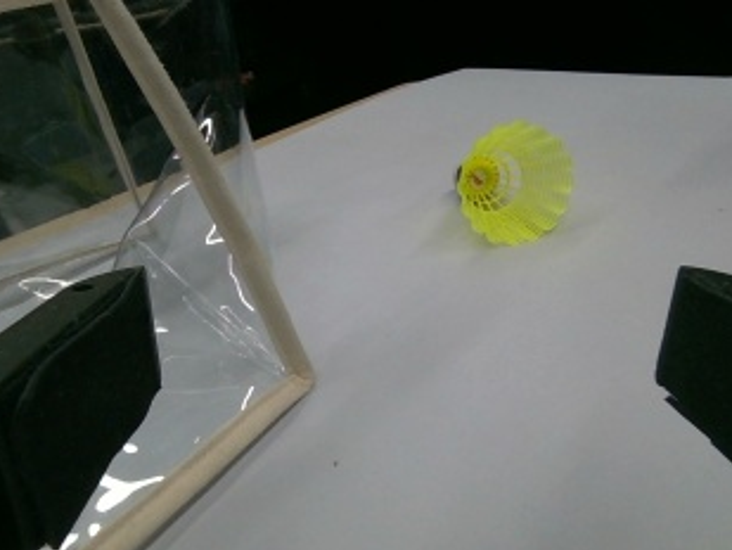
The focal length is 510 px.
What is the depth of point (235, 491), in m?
0.17
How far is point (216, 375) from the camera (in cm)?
21.6
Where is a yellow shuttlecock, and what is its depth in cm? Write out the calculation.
Position in the image: (517, 169)
Edge pixels: (515, 122), (515, 242)
Size in the image = 242 - 122 = 120 px
True size ≈ 6.5 cm
Distance = focal length × true size / size in the image = 510 × 6.5 / 120 = 27.6 cm
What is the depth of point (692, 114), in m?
0.42
